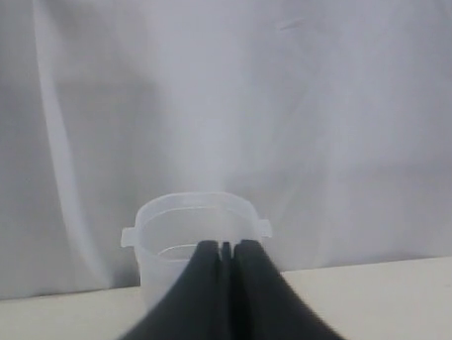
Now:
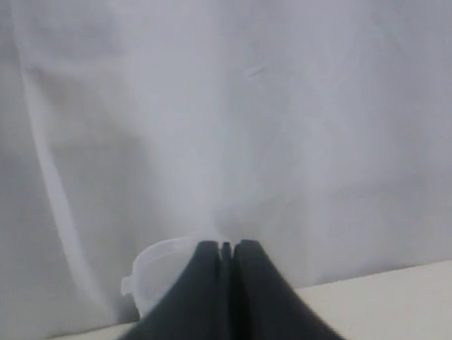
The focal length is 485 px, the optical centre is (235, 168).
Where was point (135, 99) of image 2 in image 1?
[153, 39]
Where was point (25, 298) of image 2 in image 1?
[13, 249]
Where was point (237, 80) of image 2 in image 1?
[267, 32]
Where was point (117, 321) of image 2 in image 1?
[110, 285]
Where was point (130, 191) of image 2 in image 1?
[137, 144]
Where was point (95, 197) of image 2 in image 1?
[99, 146]
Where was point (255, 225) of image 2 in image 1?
[268, 196]
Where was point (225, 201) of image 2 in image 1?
[238, 166]
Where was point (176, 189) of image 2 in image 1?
[188, 147]
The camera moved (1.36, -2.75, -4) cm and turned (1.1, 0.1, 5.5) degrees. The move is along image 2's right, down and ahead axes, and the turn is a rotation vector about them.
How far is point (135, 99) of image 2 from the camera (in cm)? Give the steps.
In image 1: (153, 39)
Lens distortion: small
With the camera's turn undone = (153, 39) rotated by (-1.1, -0.1, -5.5) degrees = (141, 57)
Parallax in y = 57 - 99 = -42 px
Pixels from centre = 57 - 168 = -111 px
Depth = (focal length * move down - pixels from centre * move ahead) / parallax = (485 * (-2.75) - (-111) * (-4)) / (-42) = (-1333.75 - 444) / (-42) = -1777.75 / (-42) = 42.3 cm
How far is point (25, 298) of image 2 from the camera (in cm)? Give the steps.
In image 1: (13, 249)
Lens distortion: small
With the camera's turn undone = (13, 249) rotated by (-1.1, -0.1, -5.5) degrees = (20, 280)
Parallax in y = 280 - 298 = -18 px
Pixels from centre = 280 - 168 = 112 px
Depth = (focal length * move down - pixels from centre * move ahead) / parallax = (485 * (-2.75) - 112 * (-4)) / (-18) = (-1333.75 - (-448)) / (-18) = -885.75 / (-18) = 49.2 cm
